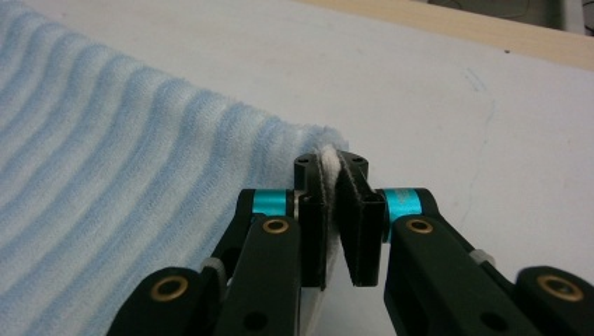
Guess how far pixel [164, 238] is from the lens.
1. 71 millimeters 2. 107 millimeters
Answer:
2
Straight-line distance, pixel [21, 178] to pixel [259, 205]?
1. 402 millimeters 2. 137 millimeters 3. 689 millimeters 4. 235 millimeters
Answer:
2
Depth to pixel [349, 63], please.
1. 356 millimeters 2. 190 millimeters 3. 102 millimeters 4. 54 millimeters
Answer:
2
Measured from the camera, is pixel [259, 205] farther than pixel [406, 167]?
1. Yes 2. No
Answer:
2
Is pixel [535, 207] in front of pixel [128, 128], as seen from the camera?
1. No 2. Yes
Answer:
2
Camera distance of pixel [21, 178]?
1. 72 millimeters 2. 285 millimeters 3. 143 millimeters
Answer:
3
